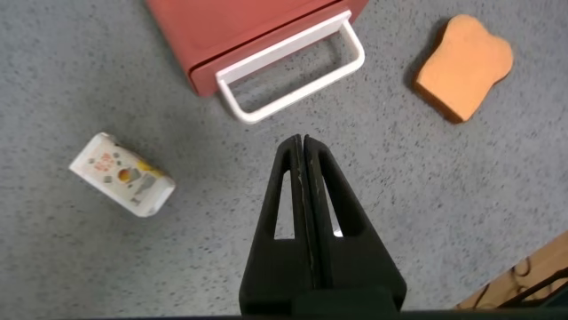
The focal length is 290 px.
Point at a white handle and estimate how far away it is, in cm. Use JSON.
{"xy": [334, 25], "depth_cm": 28.9}
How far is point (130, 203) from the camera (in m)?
0.25
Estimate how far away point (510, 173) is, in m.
0.35
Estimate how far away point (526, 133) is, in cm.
36.2
